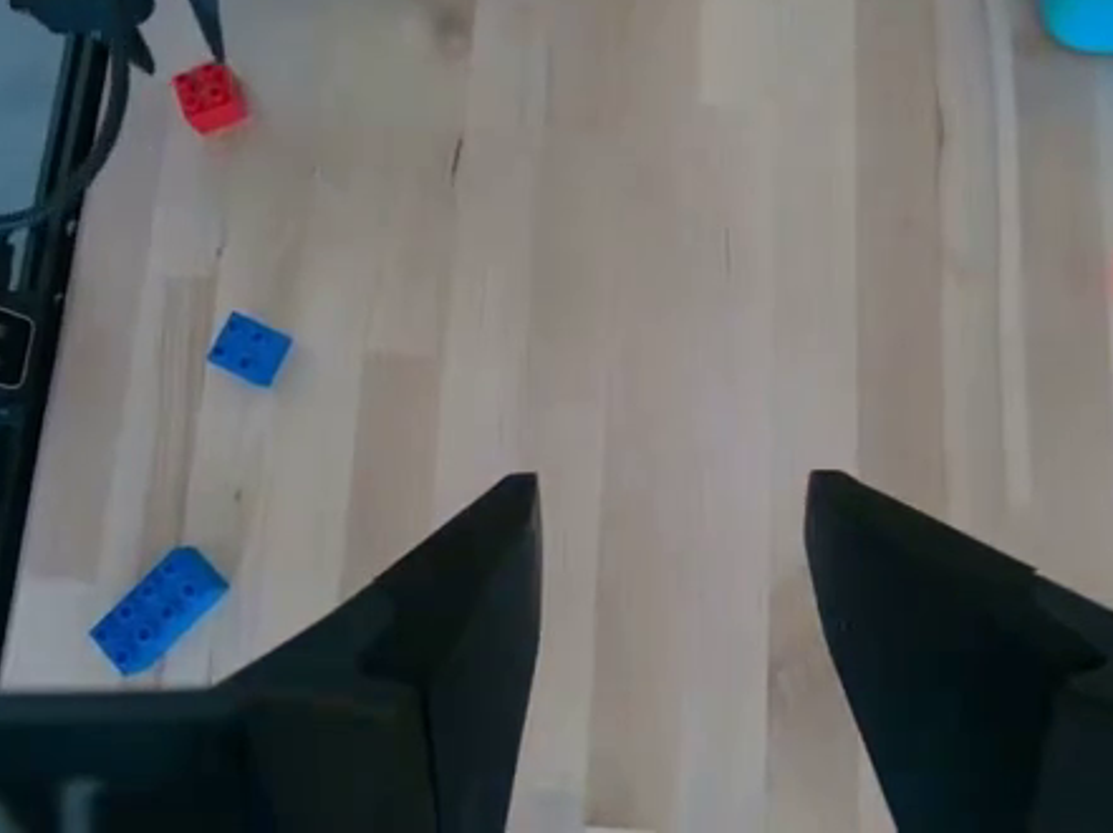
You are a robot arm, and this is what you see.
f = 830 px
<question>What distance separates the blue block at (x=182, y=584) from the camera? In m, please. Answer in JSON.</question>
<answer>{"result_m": 0.447}</answer>
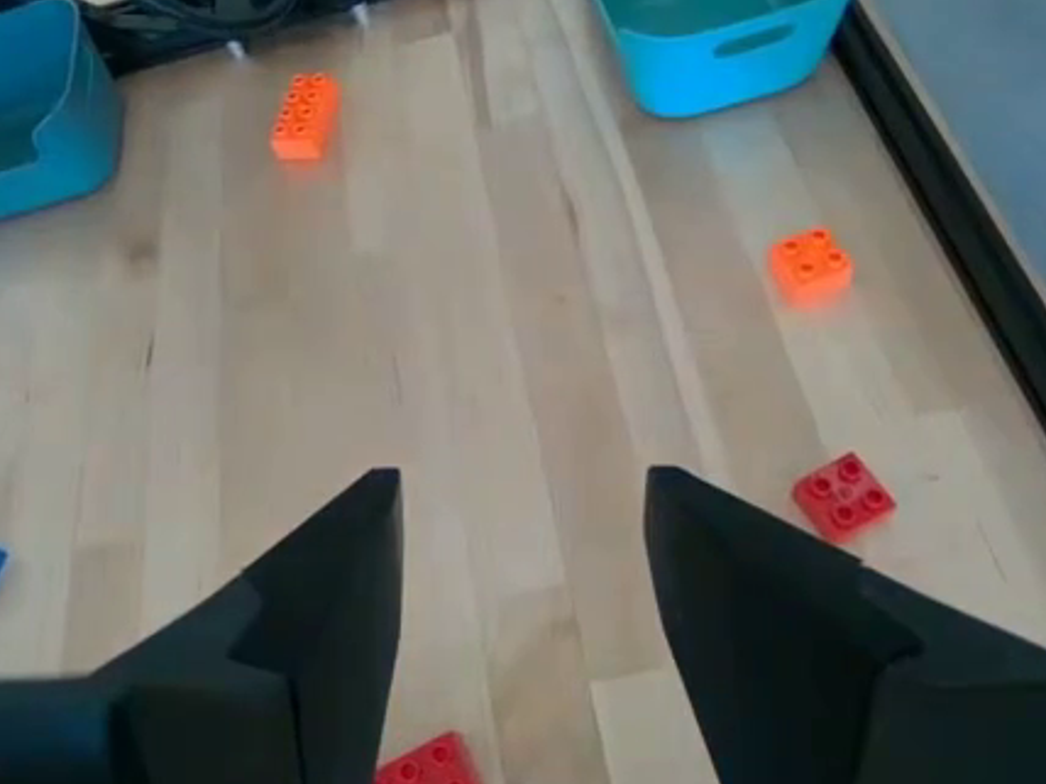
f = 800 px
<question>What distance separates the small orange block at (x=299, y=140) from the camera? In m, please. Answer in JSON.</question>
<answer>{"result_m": 0.572}</answer>
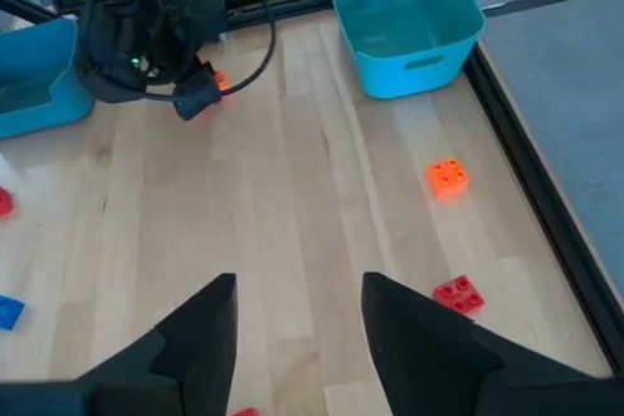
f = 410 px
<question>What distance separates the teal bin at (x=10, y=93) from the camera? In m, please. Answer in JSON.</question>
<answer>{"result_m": 0.664}</answer>
